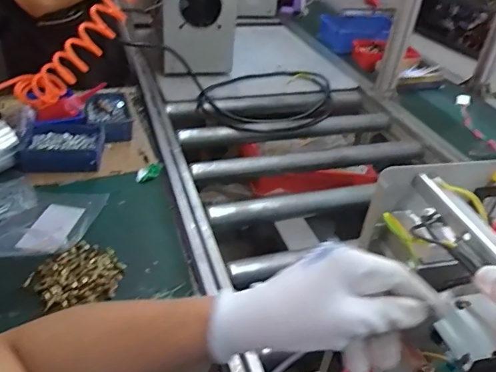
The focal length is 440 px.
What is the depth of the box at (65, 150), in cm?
84.0
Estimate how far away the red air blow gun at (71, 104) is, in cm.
87.7
